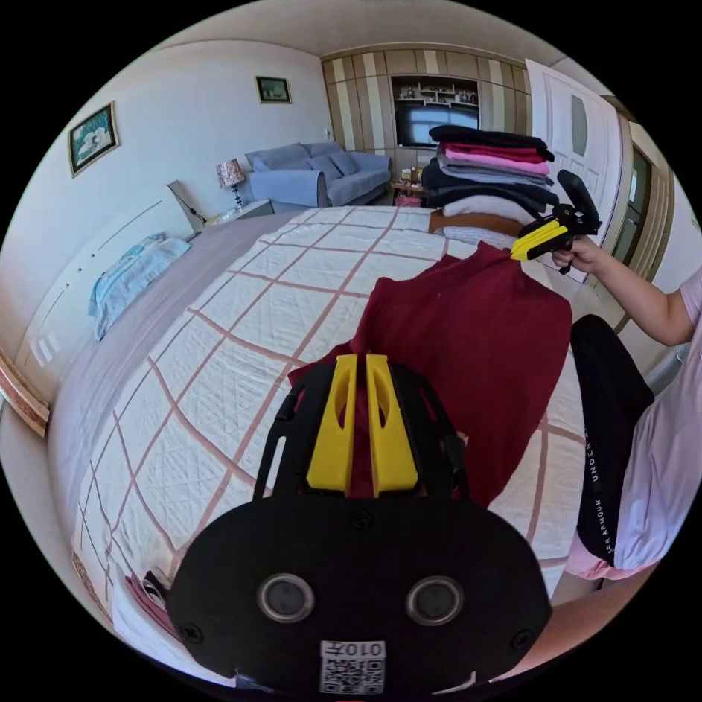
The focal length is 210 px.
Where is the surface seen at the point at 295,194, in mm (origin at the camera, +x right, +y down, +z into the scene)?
(-539, -1531, 1688)

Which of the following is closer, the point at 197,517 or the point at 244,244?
the point at 197,517

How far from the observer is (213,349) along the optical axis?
0.427 meters

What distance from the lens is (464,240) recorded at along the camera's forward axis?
57.9 cm

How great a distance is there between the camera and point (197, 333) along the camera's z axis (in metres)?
0.478

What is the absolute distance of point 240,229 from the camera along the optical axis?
1038mm

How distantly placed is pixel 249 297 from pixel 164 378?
0.311m

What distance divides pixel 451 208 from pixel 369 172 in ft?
10.117

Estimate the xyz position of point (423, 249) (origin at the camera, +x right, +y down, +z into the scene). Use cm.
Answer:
(21.4, -30.3, 56.5)

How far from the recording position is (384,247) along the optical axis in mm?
595

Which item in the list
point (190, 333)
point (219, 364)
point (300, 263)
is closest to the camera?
point (219, 364)

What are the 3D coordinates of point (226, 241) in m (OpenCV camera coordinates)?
(-0.680, -0.604, 0.945)

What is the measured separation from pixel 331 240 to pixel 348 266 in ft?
0.709

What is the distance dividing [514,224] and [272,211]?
2.183 meters

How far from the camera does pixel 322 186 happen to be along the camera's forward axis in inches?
63.89

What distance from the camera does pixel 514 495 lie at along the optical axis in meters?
0.183

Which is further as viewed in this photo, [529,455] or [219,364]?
[219,364]

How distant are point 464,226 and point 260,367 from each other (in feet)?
2.323

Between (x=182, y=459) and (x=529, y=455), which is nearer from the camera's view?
(x=529, y=455)

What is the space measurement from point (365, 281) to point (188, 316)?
55.5cm

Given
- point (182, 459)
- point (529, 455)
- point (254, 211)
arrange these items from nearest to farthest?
point (529, 455), point (182, 459), point (254, 211)

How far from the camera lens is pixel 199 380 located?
0.375 meters

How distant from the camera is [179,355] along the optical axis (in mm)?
436
